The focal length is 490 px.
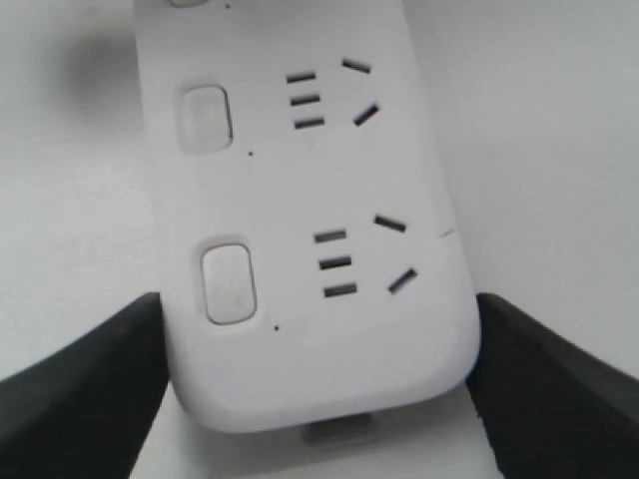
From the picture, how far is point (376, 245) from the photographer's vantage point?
122 millimetres

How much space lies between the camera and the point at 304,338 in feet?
0.379

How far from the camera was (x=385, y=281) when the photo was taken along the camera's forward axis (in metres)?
0.119

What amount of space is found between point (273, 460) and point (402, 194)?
0.080 meters

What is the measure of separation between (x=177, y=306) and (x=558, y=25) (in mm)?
150

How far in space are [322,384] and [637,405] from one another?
61 mm

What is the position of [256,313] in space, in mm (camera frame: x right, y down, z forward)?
(-15, 23, 118)

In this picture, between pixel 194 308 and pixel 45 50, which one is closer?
pixel 194 308

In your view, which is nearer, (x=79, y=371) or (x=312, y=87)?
(x=79, y=371)

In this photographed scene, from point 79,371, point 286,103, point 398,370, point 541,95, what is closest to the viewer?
point 79,371

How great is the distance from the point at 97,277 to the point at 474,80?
133 mm

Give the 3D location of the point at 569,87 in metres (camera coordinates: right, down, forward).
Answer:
(0.081, -0.042, 0.160)

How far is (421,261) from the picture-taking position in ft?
0.393

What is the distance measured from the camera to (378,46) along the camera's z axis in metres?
0.137

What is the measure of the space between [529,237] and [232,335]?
92 mm

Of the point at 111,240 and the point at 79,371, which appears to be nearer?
the point at 79,371

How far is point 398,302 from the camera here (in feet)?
0.384

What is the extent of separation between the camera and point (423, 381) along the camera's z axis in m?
0.112

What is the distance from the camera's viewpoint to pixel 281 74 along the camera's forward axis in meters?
0.136

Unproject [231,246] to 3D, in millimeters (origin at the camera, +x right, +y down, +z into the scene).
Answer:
(-22, 7, 124)

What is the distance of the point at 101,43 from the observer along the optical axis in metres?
0.165

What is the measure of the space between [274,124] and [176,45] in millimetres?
38

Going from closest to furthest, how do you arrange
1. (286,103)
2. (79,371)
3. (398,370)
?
(79,371) → (398,370) → (286,103)
